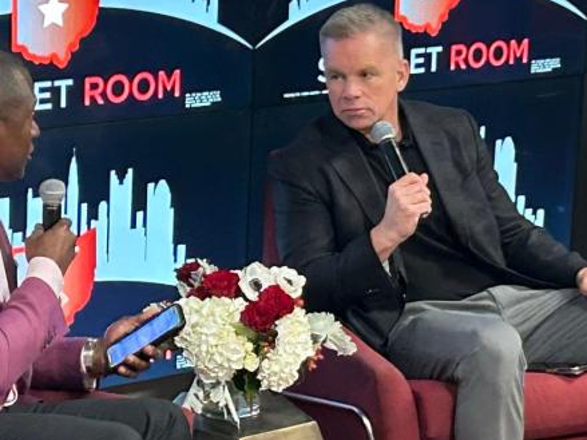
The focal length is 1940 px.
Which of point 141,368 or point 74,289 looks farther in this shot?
point 74,289

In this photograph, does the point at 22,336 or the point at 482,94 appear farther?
the point at 482,94

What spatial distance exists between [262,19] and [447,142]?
70 cm

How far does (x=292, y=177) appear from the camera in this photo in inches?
187

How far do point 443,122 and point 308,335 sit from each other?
909 mm

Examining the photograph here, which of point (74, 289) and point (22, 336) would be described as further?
point (74, 289)

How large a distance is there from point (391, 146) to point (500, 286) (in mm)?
539

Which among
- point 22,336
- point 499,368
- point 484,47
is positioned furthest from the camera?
point 484,47

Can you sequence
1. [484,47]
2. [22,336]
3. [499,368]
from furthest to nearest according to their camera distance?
[484,47] → [499,368] → [22,336]

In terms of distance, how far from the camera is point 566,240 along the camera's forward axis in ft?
20.3

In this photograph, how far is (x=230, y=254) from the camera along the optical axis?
5.42 metres

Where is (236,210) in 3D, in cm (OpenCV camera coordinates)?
(-16, -3, 540)

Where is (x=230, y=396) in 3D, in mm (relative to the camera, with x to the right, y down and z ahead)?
(-142, 398, 4375)

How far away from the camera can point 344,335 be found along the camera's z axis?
4.52 m

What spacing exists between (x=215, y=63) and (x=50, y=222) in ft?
4.39

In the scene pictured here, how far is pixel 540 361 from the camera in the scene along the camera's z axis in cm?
487

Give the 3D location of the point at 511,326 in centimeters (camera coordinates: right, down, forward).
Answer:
(53, 26, 469)

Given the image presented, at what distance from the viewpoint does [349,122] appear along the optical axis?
4.77 m

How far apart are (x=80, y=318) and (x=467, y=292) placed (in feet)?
3.41

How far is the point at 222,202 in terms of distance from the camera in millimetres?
5364

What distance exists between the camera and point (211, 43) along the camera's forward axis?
5.23 meters

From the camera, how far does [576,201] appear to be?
6283 millimetres

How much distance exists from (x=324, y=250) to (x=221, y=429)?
1.85 ft
